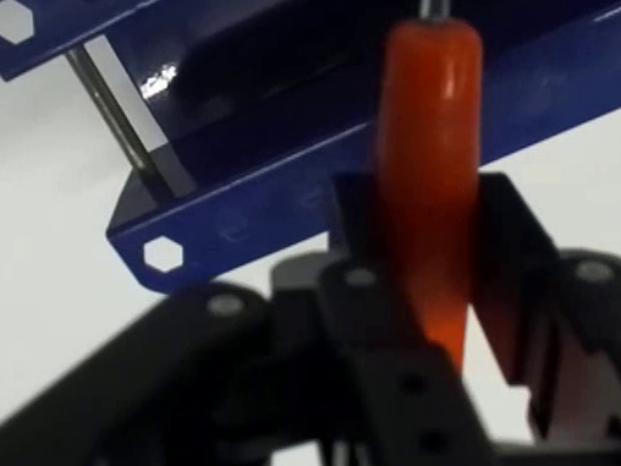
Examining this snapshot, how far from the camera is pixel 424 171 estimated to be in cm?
15.9

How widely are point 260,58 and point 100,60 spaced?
0.06m

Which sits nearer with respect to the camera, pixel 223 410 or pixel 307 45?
pixel 223 410

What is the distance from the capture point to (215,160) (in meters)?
0.28

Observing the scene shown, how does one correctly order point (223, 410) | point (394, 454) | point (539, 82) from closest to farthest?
1. point (394, 454)
2. point (223, 410)
3. point (539, 82)

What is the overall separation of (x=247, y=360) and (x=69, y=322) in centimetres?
27.3

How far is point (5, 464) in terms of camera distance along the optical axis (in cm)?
9.4

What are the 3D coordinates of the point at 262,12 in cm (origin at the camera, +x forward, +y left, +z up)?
(30.2, 1.7, 7.5)

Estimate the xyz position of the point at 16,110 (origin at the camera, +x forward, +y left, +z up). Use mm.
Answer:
(331, 110, 46)

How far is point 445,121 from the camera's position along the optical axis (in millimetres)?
157

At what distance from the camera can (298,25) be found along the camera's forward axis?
304mm

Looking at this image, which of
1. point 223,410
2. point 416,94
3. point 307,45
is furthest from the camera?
point 307,45

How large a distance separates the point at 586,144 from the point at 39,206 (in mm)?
215

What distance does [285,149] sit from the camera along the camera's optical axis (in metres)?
0.26

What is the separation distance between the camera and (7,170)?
34.3 cm

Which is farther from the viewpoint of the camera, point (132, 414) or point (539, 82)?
point (539, 82)

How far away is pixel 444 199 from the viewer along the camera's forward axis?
0.525ft

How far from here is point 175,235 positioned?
0.27 meters

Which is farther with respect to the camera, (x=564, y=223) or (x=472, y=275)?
(x=564, y=223)

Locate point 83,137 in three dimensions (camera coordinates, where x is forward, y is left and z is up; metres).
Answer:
(0.336, 0.086, 0.036)

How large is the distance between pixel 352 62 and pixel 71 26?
9.9cm

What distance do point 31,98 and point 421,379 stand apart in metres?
0.26

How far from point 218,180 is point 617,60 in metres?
0.12
